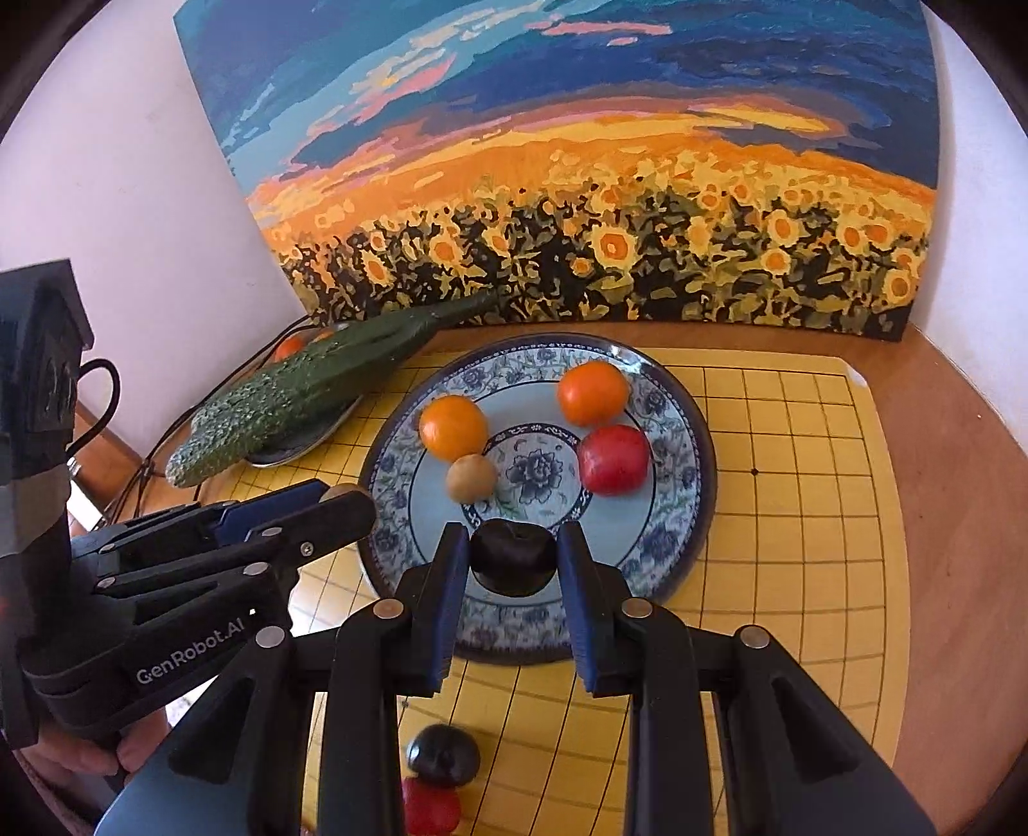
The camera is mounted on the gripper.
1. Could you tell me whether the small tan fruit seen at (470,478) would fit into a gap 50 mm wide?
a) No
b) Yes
b)
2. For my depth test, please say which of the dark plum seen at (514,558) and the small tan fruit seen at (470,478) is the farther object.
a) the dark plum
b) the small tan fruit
b)
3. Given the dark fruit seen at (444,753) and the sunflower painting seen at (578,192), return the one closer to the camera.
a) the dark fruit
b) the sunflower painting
a)
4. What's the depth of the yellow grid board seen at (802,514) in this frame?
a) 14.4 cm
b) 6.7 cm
a)
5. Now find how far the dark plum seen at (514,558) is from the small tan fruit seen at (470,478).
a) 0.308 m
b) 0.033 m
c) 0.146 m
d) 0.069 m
d)
